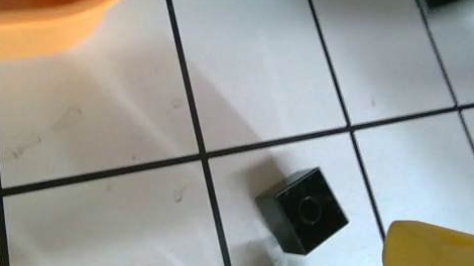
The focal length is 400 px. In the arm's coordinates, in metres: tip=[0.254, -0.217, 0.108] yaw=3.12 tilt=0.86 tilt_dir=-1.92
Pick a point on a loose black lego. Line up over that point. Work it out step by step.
Loose black lego: at (304, 209)
Spot straight below the gripper: (109, 237)
Error right in the image ≈ 0.090 m
Error up in the image ≈ 0.012 m
Image right, in the arm's axes = (cos(yaw), sin(yaw)) = (cos(3.12), sin(3.12)) = (-1.000, 0.022)
Image up, in the arm's axes = (-sin(yaw), cos(yaw)) = (-0.022, -1.000)
Move = error right × image right + error up × image up = 0.090 × (-1.000, 0.022) + 0.012 × (-0.022, -1.000) = (-0.090, -0.010) m
New position = tip + move = (0.254, -0.217) + (-0.090, -0.010) = (0.164, -0.227) m
Distance to move = √((-0.090)² + (-0.010)²) = 0.091 m
Lined up before moving (within 0.02 m)? 0.091 ≥ 0.02, so no
